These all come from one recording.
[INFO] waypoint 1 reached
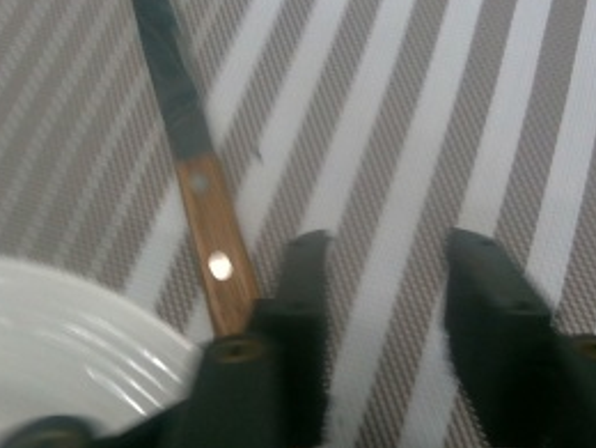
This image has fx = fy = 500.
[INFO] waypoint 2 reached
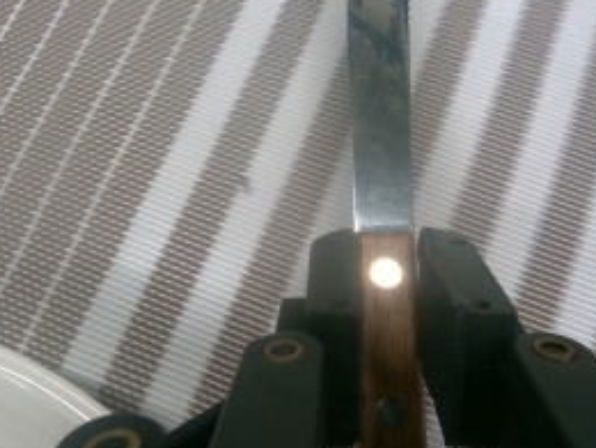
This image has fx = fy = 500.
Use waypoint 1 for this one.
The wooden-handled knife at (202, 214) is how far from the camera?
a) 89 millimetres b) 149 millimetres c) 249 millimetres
b) 149 millimetres

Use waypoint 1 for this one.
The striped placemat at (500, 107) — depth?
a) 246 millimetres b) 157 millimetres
b) 157 millimetres

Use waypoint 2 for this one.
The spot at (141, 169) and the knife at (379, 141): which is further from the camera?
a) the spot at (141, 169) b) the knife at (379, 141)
a) the spot at (141, 169)

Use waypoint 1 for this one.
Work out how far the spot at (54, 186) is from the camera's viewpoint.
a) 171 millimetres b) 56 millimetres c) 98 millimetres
a) 171 millimetres

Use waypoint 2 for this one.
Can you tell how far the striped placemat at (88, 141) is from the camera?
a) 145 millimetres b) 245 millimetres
a) 145 millimetres

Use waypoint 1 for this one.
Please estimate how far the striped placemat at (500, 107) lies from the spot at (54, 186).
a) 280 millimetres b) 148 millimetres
b) 148 millimetres

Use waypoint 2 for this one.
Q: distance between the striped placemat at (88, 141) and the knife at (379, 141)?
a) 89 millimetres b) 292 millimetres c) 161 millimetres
a) 89 millimetres

